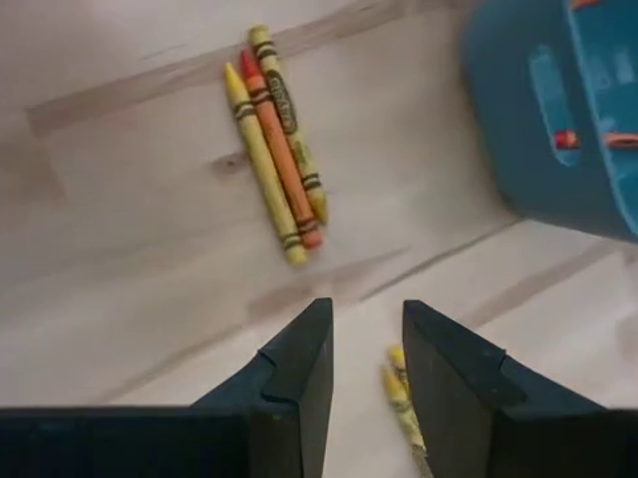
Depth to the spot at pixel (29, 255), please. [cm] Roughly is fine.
Close to 17 cm.
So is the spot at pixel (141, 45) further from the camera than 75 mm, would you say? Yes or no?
Yes.
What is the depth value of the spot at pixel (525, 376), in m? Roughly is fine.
Roughly 0.07 m.
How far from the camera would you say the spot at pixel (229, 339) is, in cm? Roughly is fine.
I'd estimate 20 cm.
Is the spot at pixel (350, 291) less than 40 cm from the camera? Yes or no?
Yes.
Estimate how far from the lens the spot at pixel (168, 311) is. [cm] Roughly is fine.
The camera is 19 cm from the spot at pixel (168, 311).
